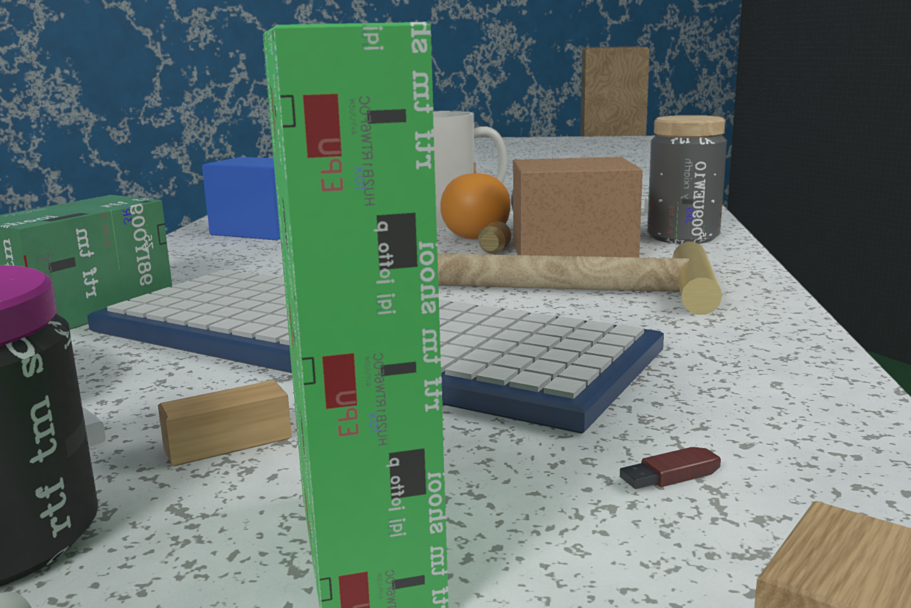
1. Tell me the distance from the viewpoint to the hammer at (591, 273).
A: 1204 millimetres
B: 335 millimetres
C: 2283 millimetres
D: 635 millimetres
D
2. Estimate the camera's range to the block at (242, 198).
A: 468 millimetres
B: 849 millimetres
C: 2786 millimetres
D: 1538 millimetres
B
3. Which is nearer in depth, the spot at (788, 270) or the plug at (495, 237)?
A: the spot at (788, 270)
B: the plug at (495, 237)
B
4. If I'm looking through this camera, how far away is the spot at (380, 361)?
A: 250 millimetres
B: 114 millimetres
A
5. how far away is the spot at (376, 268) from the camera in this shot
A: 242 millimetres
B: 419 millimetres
A
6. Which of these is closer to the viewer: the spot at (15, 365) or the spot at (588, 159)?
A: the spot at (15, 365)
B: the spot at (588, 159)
A
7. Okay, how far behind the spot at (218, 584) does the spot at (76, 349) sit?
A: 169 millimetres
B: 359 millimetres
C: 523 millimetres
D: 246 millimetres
D
